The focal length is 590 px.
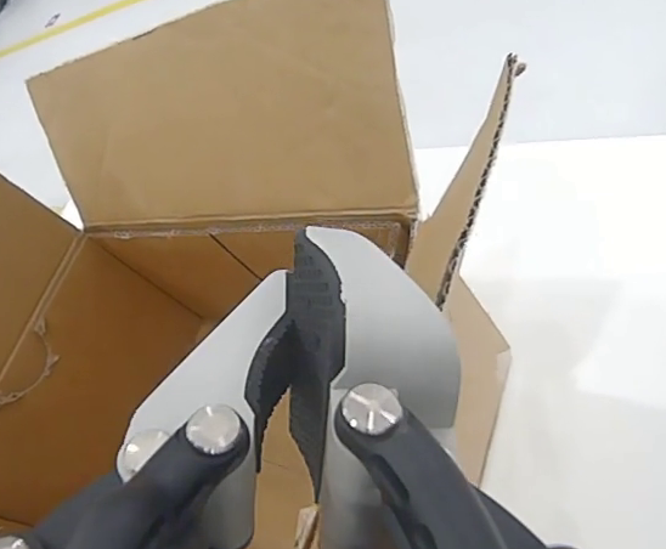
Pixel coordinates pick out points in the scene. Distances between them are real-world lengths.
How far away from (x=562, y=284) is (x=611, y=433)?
105mm

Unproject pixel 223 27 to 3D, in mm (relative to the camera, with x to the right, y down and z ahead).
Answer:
(-61, -133, 306)

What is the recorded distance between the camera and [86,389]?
0.45 meters

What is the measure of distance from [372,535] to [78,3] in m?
4.01

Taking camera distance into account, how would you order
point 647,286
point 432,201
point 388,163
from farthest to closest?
point 432,201 > point 647,286 > point 388,163

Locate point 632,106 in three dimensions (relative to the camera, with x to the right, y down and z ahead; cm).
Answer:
(61.3, -35.0, 120.3)

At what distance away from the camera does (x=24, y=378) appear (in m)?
0.42

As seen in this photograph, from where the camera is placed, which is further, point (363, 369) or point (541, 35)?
point (541, 35)

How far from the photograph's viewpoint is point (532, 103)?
52.91 inches

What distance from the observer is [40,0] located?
3827 millimetres

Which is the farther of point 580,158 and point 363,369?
point 580,158

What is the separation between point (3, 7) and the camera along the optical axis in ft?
13.81

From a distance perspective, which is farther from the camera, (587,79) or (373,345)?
(587,79)

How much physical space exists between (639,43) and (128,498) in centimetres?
149.2

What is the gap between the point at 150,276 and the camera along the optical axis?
475 mm

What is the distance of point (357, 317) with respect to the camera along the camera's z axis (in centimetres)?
10.0

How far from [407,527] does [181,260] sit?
0.37m

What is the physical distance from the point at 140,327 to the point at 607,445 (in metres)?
0.36

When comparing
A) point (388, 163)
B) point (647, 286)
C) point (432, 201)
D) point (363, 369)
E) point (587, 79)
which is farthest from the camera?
point (587, 79)

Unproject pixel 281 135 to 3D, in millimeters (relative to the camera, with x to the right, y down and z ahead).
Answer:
(-30, -76, 311)

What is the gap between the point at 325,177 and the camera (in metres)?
0.31

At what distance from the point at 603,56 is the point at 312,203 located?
125.1 cm

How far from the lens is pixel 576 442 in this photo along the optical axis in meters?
0.35
